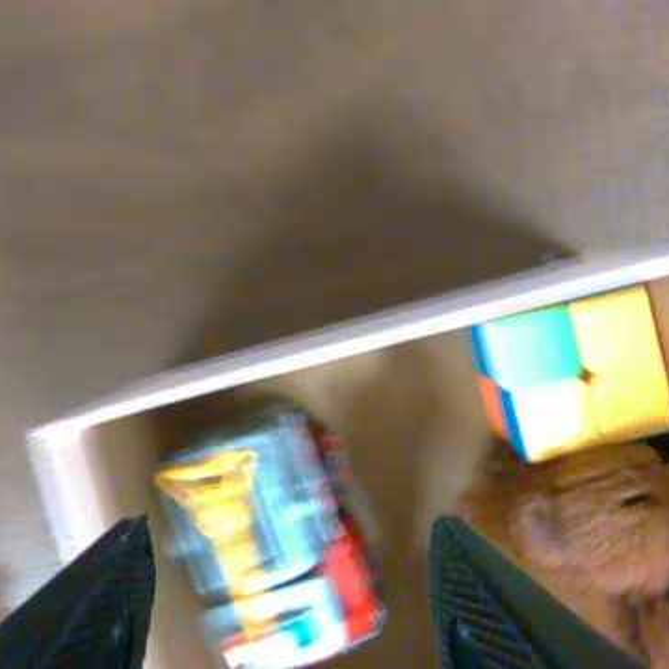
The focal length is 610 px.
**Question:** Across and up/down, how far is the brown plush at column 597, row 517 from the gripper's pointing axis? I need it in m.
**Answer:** The gripper should go 0.096 m to the right and 0.063 m down.

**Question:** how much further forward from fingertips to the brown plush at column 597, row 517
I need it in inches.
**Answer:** About 3.0 in.

